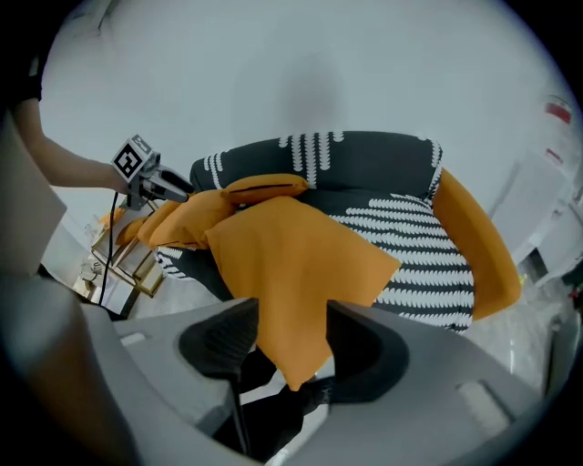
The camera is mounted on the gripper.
Estimate depth: the spot at x=200, y=131. ~69.4 centimeters.
How much farther than the spot at x=297, y=215 is the spot at x=168, y=288 from the camera? ~49.2 centimeters.
Which is the more distant of the spot at x=171, y=279 and the spot at x=333, y=150? The spot at x=171, y=279.
What's the camera's distance to the spot at x=325, y=178? ~63.5 centimeters.
What's the camera's distance to the spot at x=227, y=246? ~37.5 centimeters.
How far apart are the spot at x=168, y=288 and the spot at x=200, y=131 in real space, point to point? ~126.5 centimeters.
